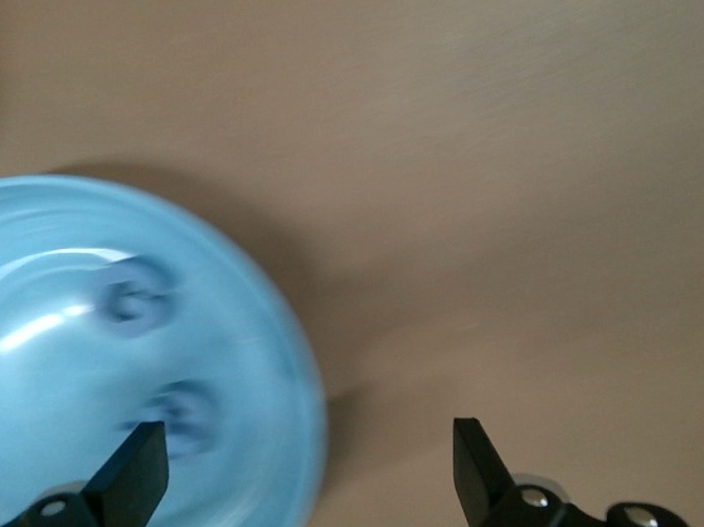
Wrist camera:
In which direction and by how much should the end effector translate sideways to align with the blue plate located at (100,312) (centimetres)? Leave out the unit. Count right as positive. -8.7
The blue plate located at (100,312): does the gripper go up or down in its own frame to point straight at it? up
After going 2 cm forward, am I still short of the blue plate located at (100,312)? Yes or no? yes
